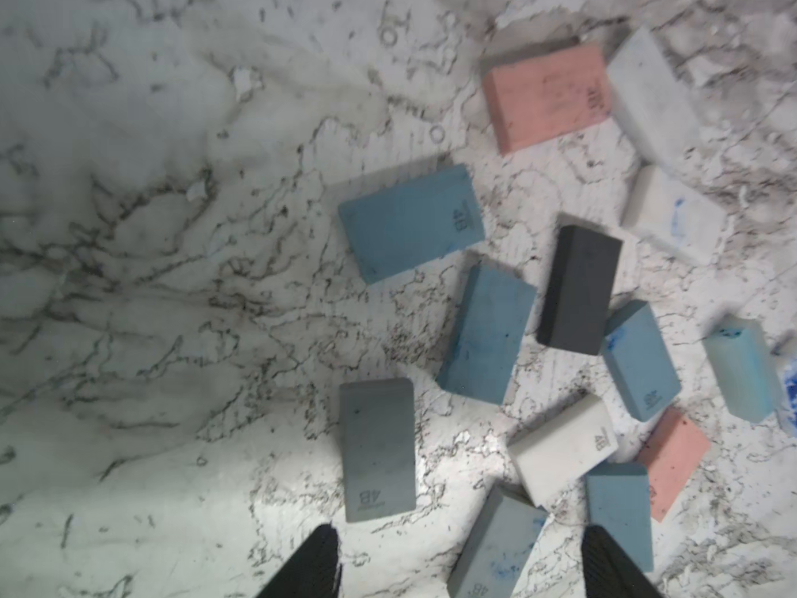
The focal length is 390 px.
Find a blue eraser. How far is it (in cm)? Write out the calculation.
Position in the image: (419, 221)
Edge pixels: (350, 245), (476, 203)
Apparent size = √((476 - 350)² + (245 - 203)²) = 133 px
Actual size ≈ 4.3 cm
Depth = focal length · actual size / apparent size = 390 · 4.3 / 133 = 12.6 cm
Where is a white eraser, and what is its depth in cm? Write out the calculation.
Position in the image: (557, 454)
Edge pixels: (522, 479), (611, 422)
Apparent size = √((611 - 522)² + (479 - 422)²) = 106 px
Actual size ≈ 4.3 cm
Depth = focal length · actual size / apparent size = 390 · 4.3 / 106 = 15.8 cm
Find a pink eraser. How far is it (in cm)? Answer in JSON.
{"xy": [546, 94], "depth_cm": 13.1}
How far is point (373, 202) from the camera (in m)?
0.117
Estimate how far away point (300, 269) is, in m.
0.122
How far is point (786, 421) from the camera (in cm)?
20.3
